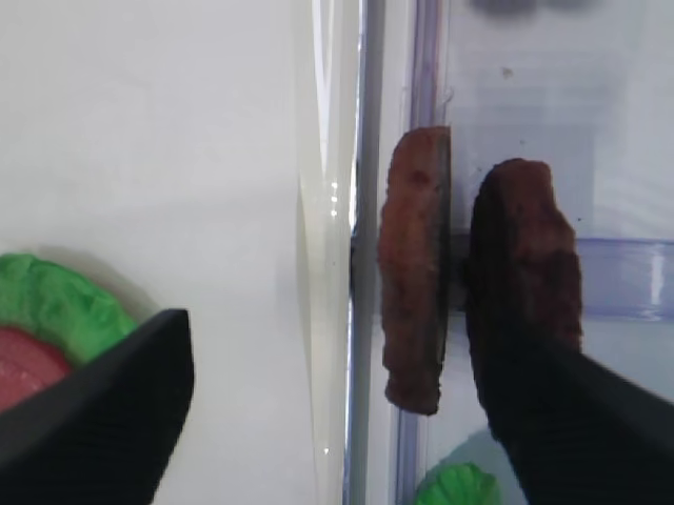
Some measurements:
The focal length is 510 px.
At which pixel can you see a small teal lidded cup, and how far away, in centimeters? The camera can't see the small teal lidded cup from here.
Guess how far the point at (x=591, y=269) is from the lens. 21.9 centimeters.
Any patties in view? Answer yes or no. Yes.
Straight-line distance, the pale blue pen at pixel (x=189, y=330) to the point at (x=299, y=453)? I can't tell, because I don't see any pale blue pen.
